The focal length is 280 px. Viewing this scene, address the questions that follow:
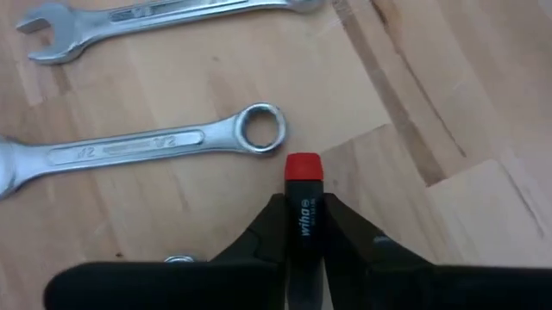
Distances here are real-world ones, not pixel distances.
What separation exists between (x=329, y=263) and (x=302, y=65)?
0.224 feet

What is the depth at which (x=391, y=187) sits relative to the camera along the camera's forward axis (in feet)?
0.330

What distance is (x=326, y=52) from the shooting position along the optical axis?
102 millimetres

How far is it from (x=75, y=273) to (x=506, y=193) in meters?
0.132

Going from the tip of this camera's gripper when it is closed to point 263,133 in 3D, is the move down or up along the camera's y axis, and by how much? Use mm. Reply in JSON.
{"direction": "up", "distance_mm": 26}

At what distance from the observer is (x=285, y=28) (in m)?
0.102

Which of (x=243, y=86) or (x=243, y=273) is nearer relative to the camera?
(x=243, y=273)

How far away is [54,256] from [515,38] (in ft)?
0.608

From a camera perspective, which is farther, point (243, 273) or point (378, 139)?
point (378, 139)

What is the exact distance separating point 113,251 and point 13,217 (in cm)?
3.3

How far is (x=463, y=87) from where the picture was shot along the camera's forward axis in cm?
10.6

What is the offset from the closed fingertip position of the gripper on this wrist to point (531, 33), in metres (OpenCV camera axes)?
(0.091, -0.068, 0.001)

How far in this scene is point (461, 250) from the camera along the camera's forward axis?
0.331ft

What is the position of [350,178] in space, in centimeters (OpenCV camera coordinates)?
(2.6, 0.8, 9.9)

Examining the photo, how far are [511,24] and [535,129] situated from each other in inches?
1.69

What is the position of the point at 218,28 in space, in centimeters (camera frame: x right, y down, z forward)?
(-2.1, -4.6, 10.0)

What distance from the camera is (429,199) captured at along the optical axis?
0.101 metres

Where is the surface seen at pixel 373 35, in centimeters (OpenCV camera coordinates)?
(3.6, -4.6, 10.5)

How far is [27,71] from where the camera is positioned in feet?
0.305

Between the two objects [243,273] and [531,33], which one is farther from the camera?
[531,33]

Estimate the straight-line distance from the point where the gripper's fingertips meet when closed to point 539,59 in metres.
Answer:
0.110

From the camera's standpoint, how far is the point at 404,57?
4.13 inches

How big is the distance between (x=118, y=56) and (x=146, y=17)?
0.017 m

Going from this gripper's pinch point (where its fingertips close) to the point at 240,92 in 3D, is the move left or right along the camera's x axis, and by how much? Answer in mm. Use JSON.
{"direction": "left", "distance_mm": 23}

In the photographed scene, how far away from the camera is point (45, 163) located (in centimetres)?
9.0
